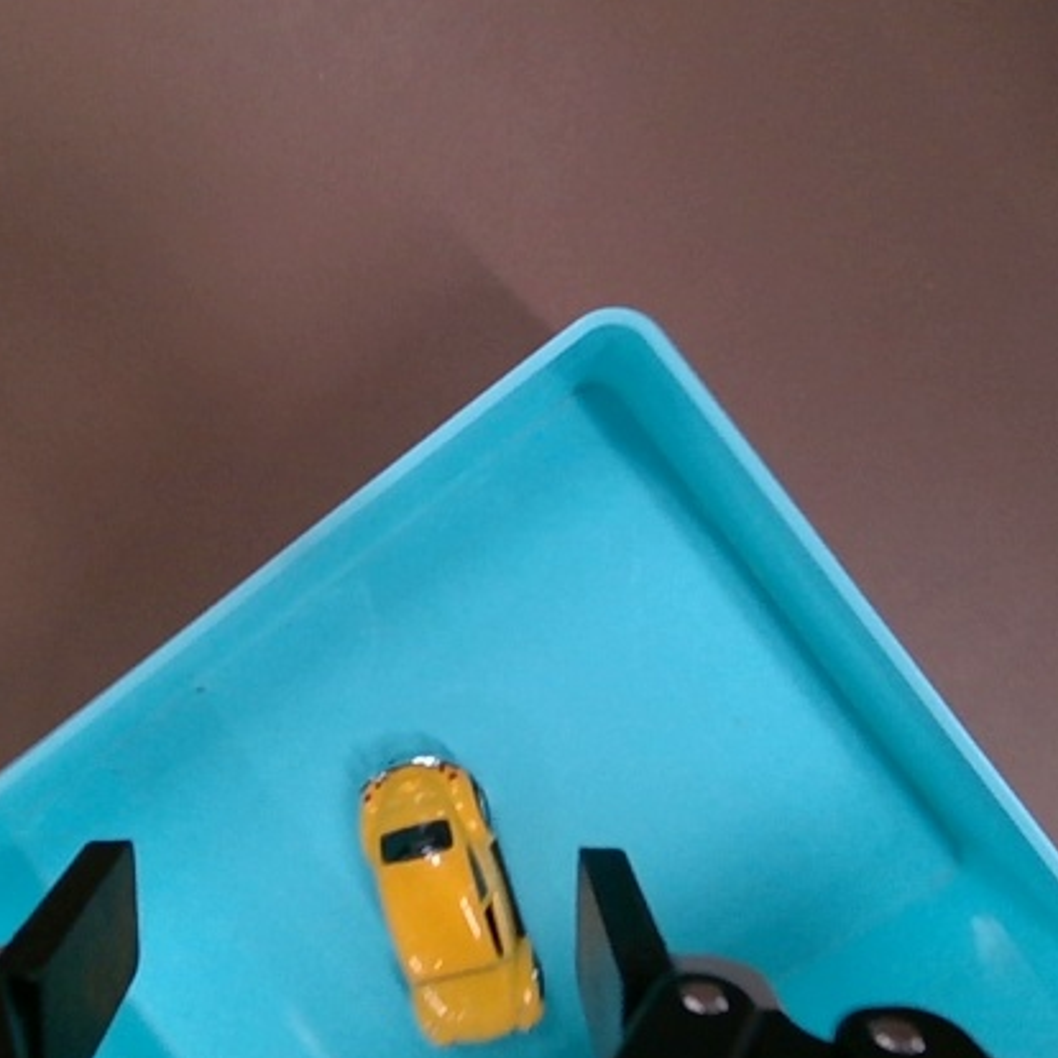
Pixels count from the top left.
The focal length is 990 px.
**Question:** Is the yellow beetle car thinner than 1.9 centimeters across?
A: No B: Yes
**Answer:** A

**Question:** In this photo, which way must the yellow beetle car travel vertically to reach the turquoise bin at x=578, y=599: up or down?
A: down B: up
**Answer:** B

